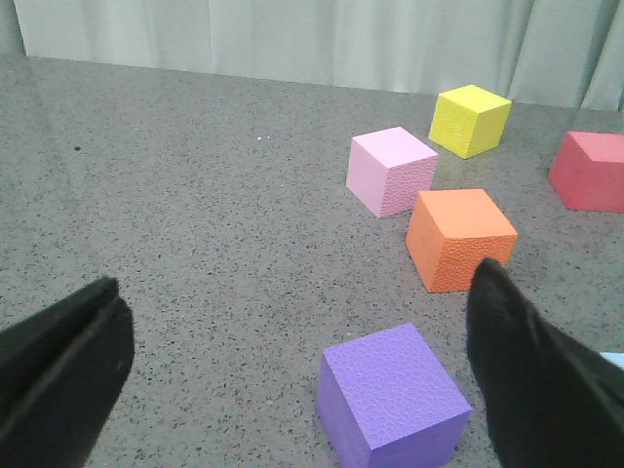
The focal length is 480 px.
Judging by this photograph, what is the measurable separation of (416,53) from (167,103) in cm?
35.8

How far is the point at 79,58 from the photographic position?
0.745 meters

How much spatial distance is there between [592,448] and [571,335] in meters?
0.346

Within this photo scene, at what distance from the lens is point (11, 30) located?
73.1cm

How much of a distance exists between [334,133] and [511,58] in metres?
0.288

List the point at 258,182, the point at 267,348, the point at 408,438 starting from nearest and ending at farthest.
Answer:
1. the point at 408,438
2. the point at 267,348
3. the point at 258,182

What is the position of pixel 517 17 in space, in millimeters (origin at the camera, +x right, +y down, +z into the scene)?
(274, -262, 648)

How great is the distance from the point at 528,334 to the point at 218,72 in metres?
0.721

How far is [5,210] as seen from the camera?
0.447 meters

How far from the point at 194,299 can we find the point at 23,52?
61.2 cm

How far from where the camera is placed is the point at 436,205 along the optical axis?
38.8 centimetres

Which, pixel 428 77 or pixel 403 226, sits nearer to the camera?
pixel 403 226

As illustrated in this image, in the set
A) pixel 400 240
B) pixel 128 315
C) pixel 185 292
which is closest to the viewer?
pixel 128 315

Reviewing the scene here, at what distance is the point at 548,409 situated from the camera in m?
0.075

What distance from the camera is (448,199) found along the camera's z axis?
15.55 inches

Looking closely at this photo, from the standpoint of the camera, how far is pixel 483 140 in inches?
22.56

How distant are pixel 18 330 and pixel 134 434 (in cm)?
25.4

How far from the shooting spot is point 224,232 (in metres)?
0.439

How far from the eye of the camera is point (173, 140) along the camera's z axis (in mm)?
568

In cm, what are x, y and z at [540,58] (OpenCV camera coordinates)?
(31.7, -21.3, 67.0)

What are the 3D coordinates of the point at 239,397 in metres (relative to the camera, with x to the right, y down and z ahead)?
(-0.047, 0.119, 0.310)

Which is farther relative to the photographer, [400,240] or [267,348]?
[400,240]

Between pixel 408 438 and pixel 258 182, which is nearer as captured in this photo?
pixel 408 438
